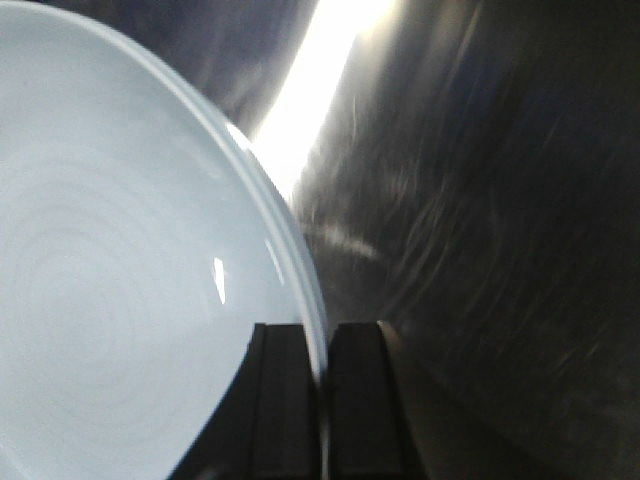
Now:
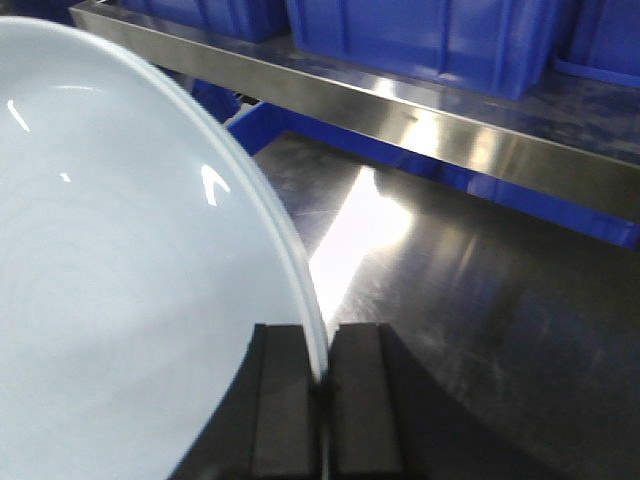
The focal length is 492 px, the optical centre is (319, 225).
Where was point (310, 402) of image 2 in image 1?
on the gripper
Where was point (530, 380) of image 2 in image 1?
[554, 236]
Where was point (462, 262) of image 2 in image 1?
[461, 64]
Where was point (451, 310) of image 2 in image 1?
[443, 140]
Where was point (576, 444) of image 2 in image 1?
[616, 326]
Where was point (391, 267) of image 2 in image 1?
[357, 81]
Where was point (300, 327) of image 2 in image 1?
on the gripper
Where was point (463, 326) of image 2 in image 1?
[460, 163]
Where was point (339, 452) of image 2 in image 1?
on the gripper
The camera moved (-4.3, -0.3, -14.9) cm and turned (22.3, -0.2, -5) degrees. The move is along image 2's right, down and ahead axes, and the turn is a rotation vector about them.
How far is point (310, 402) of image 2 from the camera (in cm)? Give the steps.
Match in image 1: it moves with the camera, so can't triangulate
Depth ~ 8.6 cm
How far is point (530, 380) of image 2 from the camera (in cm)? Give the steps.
Match in image 1: (554, 236)
Lens distortion: small
Corrected for the turn = (554, 236) rotated by (-22.3, 0.2, 5) degrees = (569, 464)
Shift in y = 464 - 380 = 84 px
Pixels from centre = 464 - 225 = 239 px
Depth = (focal length * move down - pixels from centre * move ahead) / shift = (492 * (-0.3) - 239 * (-14.9)) / 84 = (-147.6 - (-3561.1)) / 84 = 3413.5 / 84 = 40.6 cm
